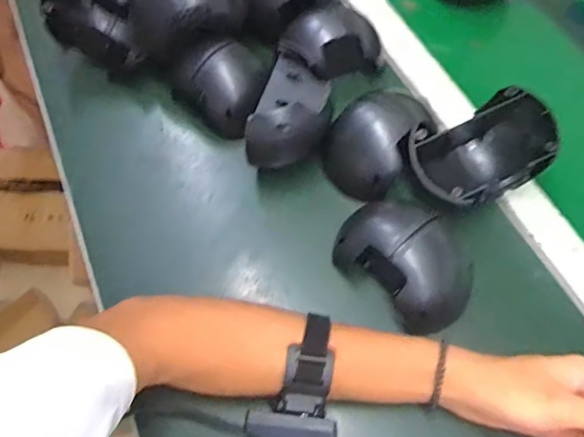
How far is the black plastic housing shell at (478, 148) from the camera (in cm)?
48.6
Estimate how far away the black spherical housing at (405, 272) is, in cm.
46.1
